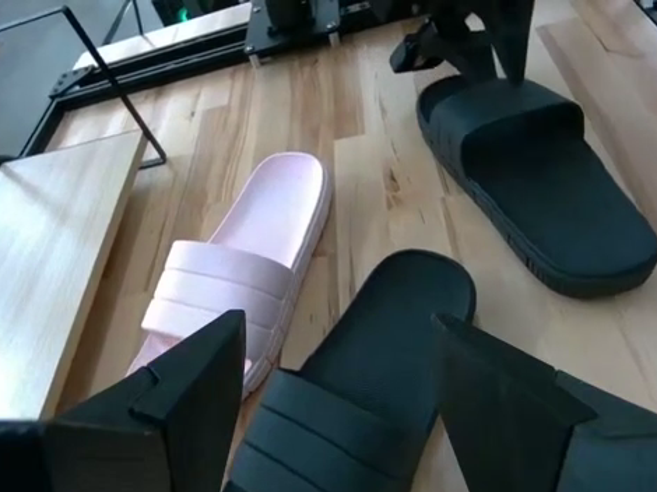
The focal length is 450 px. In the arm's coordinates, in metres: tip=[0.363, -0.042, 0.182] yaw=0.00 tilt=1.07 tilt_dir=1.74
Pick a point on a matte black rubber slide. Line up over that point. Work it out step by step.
Matte black rubber slide: pixel (501, 127)
Where the gripper would land: below the picture
Error right in the picture ≈ 0.102 m
Error up in the picture ≈ 0.235 m
Picture right, in the arm's axes = (cos(yaw), sin(yaw)) = (cos(0.00), sin(0.00)) = (1.000, 0.000)
Picture up, in the arm's axes = (-sin(yaw), cos(yaw)) = (0.000, 1.000)
Move = error right × picture right + error up × picture up = 0.102 × (1.000, 0.000) + 0.235 × (0.000, 1.000) = (0.102, 0.235) m
New position = tip + move = (0.363, -0.042) + (0.102, 0.235) = (0.465, 0.193) m
Distance to move = √(0.102² + 0.235²) = 0.256 m
Lined up to begin with (within 0.02 m)? 0.256 ≥ 0.02, so no
